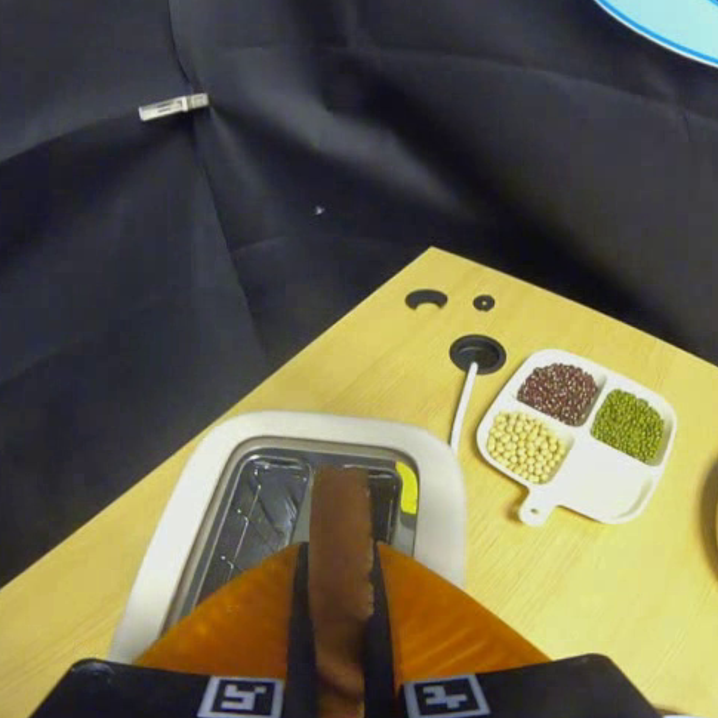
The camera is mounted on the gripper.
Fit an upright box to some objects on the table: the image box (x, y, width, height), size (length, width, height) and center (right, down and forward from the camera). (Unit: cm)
white divided plate: [475, 349, 202, 177]; [17.3, 13.6, 2.1]; [17.3, 8.9, 36.6] cm

